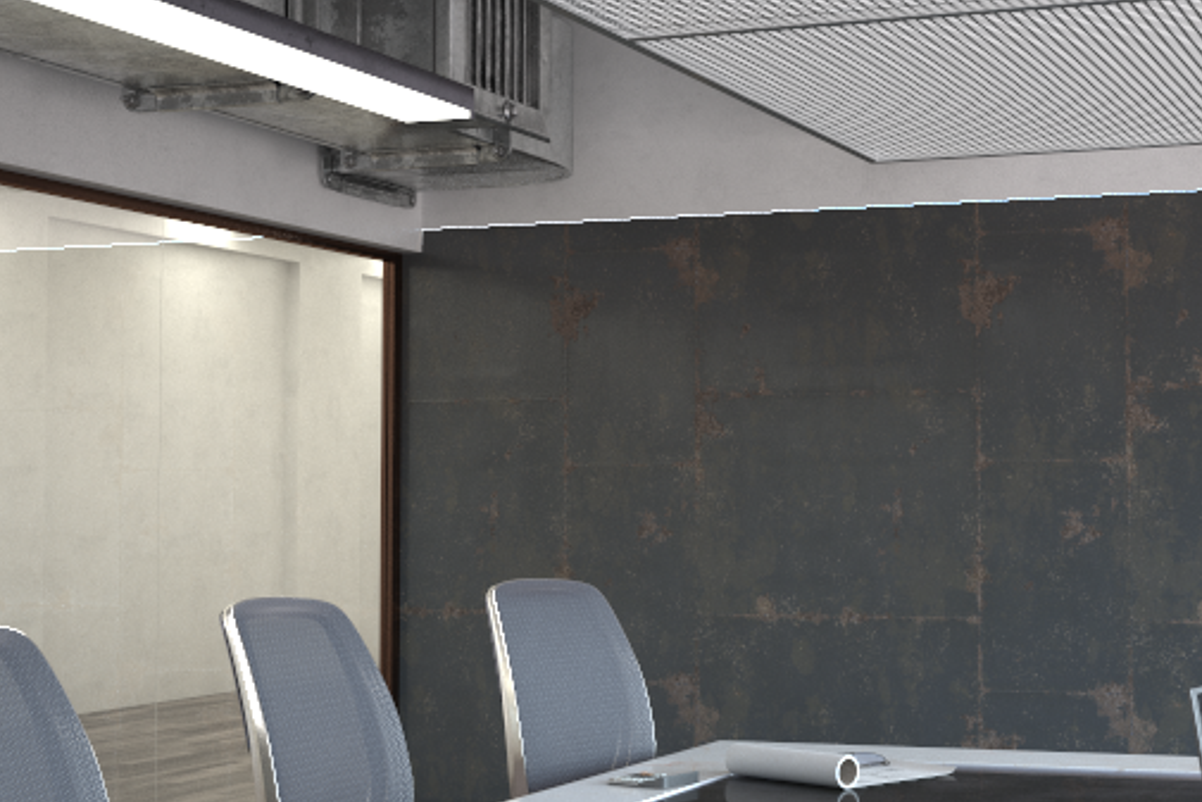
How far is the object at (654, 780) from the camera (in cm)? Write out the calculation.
Edge pixels: (606, 783), (701, 781)
Actual span ≈ 20.5 cm
Span in the image = √((701 - 606)² + (783 - 781)²) = 95 px
Focal length ≈ 2110 px
Depth = focal length × actual span / span in the image = 2110 × 20.5 / 95 = 455.3 cm
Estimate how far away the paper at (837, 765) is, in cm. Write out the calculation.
Edge pixels: (722, 750), (954, 770)
Actual span ≈ 51.6 cm
Span in the image = √((954 - 722)² + (770 - 750)²) = 233 px
Depth = focal length × actual span / span in the image = 2110 × 51.6 / 233 = 467.3 cm
